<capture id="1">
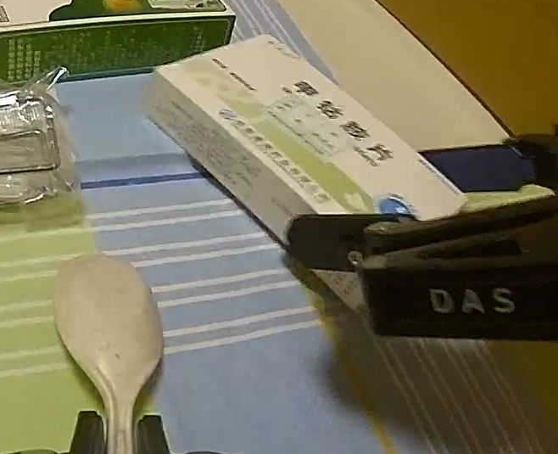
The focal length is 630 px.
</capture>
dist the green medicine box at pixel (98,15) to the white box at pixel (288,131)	9.4 cm
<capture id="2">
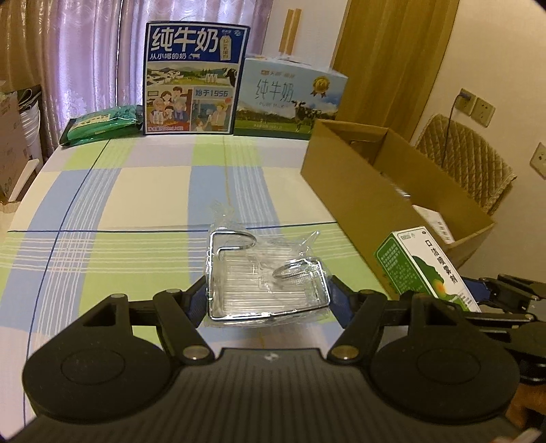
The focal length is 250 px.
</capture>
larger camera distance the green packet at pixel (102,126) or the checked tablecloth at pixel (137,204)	the green packet
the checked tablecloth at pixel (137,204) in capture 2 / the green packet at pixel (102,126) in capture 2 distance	28.1 cm
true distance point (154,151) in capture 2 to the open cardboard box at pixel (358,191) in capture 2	42.0 cm
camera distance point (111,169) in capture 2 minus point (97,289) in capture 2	17.0 cm
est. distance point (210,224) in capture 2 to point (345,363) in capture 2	34.6 cm
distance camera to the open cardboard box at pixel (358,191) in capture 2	37.5 cm
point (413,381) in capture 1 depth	21.9 cm
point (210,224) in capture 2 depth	38.3 cm
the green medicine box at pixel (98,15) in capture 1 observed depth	25.0 cm
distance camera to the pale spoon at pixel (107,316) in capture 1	17.7 cm
